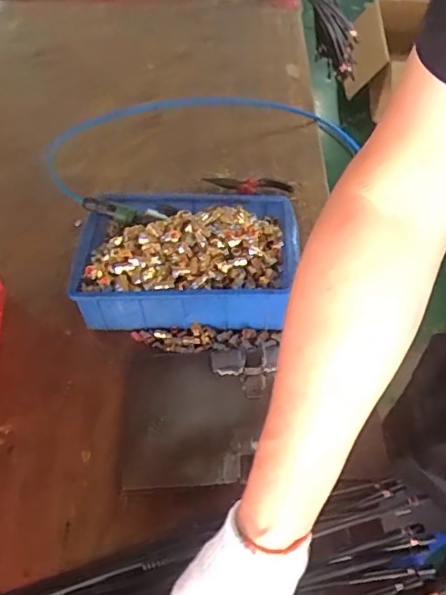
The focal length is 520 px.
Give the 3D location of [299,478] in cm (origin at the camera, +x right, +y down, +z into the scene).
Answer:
(5.2, 12.4, 35.3)

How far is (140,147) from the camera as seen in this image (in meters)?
0.99

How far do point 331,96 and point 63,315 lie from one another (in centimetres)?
202.1

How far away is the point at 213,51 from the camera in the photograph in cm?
131.1

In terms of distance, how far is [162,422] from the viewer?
616 millimetres

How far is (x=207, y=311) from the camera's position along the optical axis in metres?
0.67

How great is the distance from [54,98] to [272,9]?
2.287 feet

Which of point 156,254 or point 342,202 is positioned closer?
point 342,202

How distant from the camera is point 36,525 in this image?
21.99 inches

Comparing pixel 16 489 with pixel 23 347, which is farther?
pixel 23 347

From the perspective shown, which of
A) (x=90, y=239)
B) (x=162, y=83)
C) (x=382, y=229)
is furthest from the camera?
(x=162, y=83)

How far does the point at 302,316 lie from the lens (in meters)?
0.37

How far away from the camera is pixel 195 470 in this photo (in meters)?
0.57

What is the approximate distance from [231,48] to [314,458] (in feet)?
3.98

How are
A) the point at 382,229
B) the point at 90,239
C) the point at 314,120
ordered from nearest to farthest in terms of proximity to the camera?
the point at 382,229, the point at 90,239, the point at 314,120

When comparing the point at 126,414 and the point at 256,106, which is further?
the point at 256,106

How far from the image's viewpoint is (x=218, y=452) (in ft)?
1.93

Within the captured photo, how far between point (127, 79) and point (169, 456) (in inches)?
38.36

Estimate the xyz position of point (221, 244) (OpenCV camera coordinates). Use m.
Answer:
(-0.002, -0.071, 0.688)

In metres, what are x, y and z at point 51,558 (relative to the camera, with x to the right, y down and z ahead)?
(-0.177, 0.269, 0.535)

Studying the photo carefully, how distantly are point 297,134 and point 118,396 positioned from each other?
0.66 m

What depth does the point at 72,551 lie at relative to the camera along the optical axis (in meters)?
0.54

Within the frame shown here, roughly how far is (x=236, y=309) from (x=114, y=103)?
803mm
